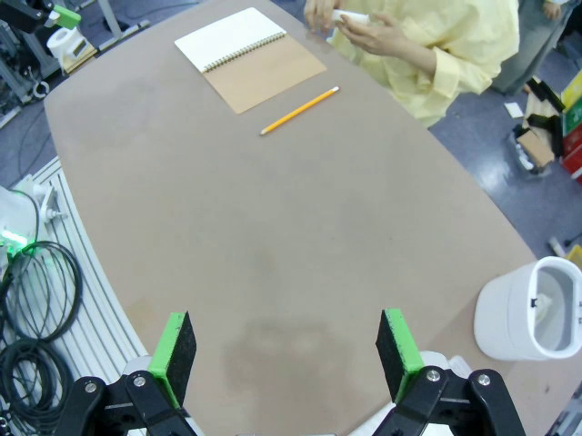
**Question:** depth of the spot at pixel column 163, row 87 relative to the spot at pixel column 485, row 339, how much more
(in cm)
**Answer:** 17.7 centimeters

**Question:** Can you tell if the spot at pixel column 120, row 331 is closer to the camera than the spot at pixel column 197, row 403? Answer yes or no.
**Answer:** no

**Question:** Seen from the camera, which is farther off, the spot at pixel column 337, row 354 or the spot at pixel column 36, row 302?
**Answer:** the spot at pixel column 36, row 302

**Question:** Estimate the real-world distance between the spot at pixel column 197, row 403 and the spot at pixel column 163, row 87. (in cm)
**Answer:** 56.5 centimeters

**Question:** How far does the spot at pixel column 409, row 316 lie from the point of view of this shot? (in cm)
**Answer:** 44.5 centimeters

